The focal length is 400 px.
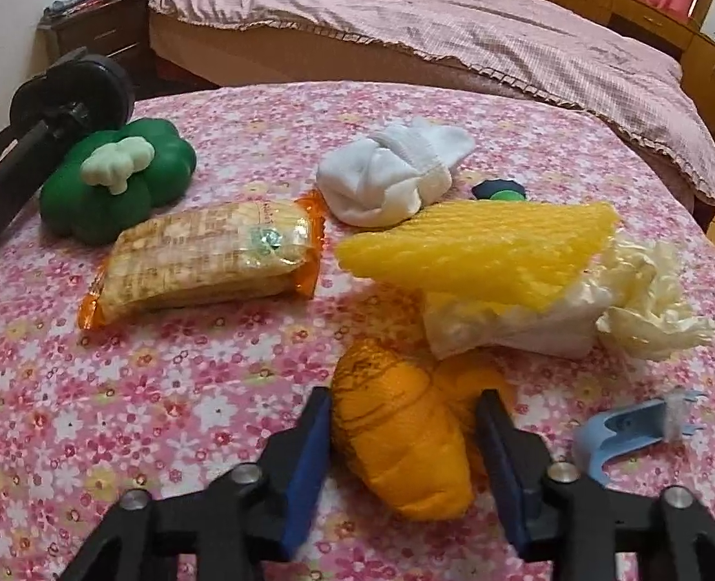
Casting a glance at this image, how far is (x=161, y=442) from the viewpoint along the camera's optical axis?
11.2 cm

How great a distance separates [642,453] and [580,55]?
97.9 centimetres

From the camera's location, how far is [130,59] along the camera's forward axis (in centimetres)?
120.6

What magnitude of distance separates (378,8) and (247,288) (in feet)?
3.145

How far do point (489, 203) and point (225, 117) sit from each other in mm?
194

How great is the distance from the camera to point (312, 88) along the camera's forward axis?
27.4 centimetres

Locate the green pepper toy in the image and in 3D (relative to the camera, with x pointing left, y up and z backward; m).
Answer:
[117, 185], at (0.110, 0.047, -0.152)

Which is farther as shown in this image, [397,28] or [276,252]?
[397,28]

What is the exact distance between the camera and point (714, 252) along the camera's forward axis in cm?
19.5

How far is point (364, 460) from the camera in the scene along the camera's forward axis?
0.099 m

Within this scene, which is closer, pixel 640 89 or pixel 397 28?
pixel 640 89

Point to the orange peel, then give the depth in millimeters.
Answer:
(408, 438), 97 millimeters

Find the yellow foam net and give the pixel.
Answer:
(480, 247)

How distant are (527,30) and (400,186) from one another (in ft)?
3.443

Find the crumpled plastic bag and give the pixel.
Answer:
[647,295]

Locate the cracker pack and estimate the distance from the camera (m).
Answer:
(208,263), 0.136 m

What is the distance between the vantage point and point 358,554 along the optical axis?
9.6cm

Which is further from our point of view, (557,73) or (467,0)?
(467,0)

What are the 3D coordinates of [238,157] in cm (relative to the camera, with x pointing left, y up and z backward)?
(7.0, 7.6, -21.5)

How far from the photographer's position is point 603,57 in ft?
2.593

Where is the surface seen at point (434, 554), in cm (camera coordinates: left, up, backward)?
(-2.0, -7.7, -9.6)

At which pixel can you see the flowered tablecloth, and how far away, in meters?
[92, 419], 0.113 meters

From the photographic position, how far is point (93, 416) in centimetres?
11.4
